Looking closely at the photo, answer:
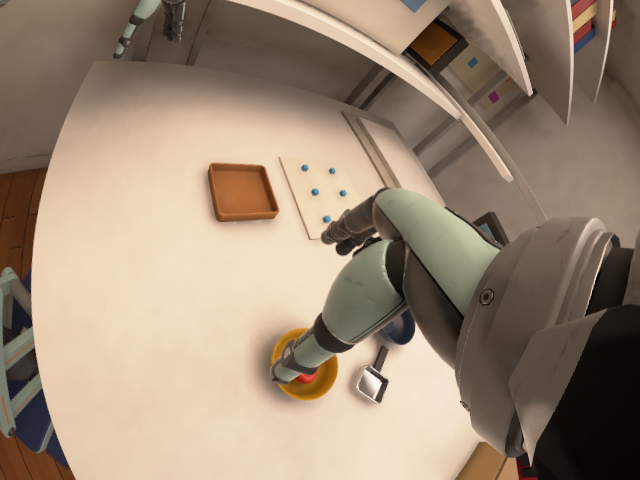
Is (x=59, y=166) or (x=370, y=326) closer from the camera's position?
(x=370, y=326)

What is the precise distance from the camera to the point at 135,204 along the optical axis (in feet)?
1.216

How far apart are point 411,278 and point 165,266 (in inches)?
15.75

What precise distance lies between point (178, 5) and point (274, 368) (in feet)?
1.521

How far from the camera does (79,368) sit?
21.0 cm

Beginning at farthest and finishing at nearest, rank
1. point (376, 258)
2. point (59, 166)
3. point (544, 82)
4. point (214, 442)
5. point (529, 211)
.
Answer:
1. point (529, 211)
2. point (544, 82)
3. point (59, 166)
4. point (214, 442)
5. point (376, 258)

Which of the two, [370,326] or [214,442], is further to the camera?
[214,442]

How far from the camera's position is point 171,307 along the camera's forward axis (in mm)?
338

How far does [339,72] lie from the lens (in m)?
1.146

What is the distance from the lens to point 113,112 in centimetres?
40.7

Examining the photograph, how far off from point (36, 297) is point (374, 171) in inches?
38.13

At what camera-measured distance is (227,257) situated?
43.2cm

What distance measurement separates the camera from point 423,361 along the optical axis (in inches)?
22.39

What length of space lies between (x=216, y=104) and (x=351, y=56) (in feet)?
2.793

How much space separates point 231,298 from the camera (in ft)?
1.317

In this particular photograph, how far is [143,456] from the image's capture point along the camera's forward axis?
0.657 ft

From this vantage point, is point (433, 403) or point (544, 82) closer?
point (433, 403)

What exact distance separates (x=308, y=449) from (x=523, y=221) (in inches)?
101.05

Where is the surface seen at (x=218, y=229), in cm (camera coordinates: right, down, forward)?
(-18.8, -1.9, 44.7)

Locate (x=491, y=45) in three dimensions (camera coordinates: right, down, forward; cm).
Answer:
(73.2, -83.0, 68.8)

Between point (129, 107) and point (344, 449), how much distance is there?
2.864ft

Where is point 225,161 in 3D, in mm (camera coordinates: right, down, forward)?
(-212, -176, 529)

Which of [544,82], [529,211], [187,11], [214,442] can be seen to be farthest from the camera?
[529,211]
